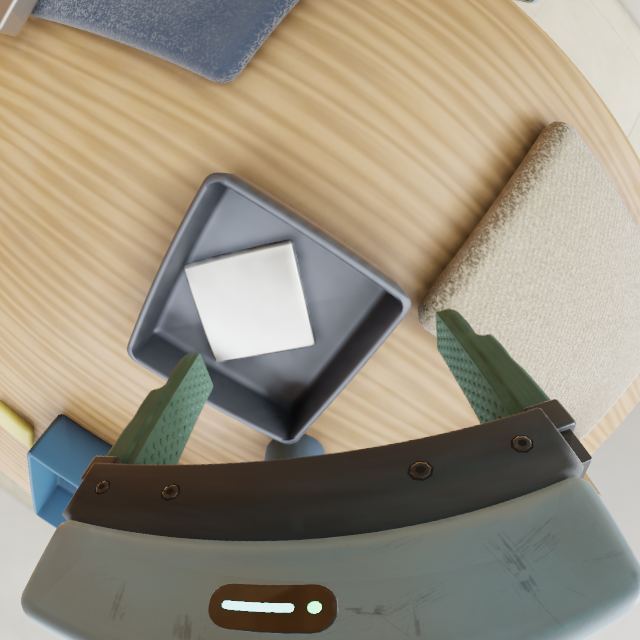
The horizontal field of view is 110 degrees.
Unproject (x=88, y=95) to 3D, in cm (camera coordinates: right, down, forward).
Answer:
(-19.7, -19.1, 18.9)

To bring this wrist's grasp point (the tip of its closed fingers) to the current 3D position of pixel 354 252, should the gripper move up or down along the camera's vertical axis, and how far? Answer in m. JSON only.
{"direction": "up", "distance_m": 0.062}

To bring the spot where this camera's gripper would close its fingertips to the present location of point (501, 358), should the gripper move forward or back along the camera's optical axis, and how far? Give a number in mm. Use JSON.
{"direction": "back", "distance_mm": 53}

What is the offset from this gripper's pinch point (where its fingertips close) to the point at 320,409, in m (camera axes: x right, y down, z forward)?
(0.001, 0.055, 0.101)

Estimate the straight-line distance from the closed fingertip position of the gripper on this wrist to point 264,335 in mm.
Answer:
122

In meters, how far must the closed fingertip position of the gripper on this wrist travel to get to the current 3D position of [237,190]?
0.11

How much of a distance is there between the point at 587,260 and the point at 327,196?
23.0 cm

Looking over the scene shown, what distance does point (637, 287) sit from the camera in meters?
0.23

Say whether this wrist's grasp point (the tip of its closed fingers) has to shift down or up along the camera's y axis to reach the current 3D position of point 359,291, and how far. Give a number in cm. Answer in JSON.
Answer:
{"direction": "up", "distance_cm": 3.7}

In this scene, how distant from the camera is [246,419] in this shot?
0.26 meters

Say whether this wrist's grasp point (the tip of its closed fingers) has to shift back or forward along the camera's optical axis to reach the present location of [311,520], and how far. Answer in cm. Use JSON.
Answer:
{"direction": "back", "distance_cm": 10.3}

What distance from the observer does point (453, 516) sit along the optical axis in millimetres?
45

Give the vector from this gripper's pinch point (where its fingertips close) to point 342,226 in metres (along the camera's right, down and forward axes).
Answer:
(0.018, -0.086, 0.094)

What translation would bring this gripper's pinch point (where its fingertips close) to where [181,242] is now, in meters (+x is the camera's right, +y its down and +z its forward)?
(-0.090, -0.066, 0.051)

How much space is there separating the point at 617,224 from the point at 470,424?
0.844ft

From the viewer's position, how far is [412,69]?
195 mm

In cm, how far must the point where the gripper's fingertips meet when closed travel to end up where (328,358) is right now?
13.4

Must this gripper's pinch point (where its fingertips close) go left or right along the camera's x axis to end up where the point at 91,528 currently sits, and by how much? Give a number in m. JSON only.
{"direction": "left", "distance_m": 0.047}

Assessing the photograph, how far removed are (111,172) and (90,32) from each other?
0.474 feet

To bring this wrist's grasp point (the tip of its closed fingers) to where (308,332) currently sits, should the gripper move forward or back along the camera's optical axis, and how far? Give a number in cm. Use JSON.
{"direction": "forward", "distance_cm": 11.4}
